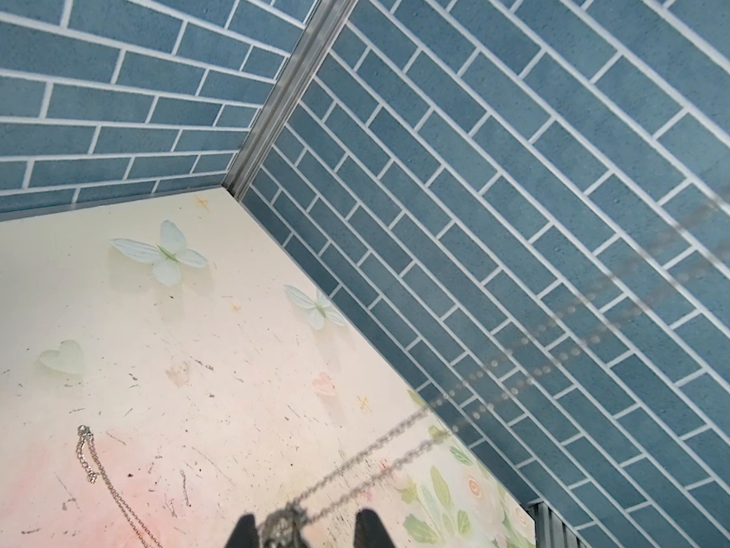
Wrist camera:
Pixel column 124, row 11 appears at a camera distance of 13.0in.
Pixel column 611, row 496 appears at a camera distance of 25.5in.
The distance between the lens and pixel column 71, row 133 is 14.5in.
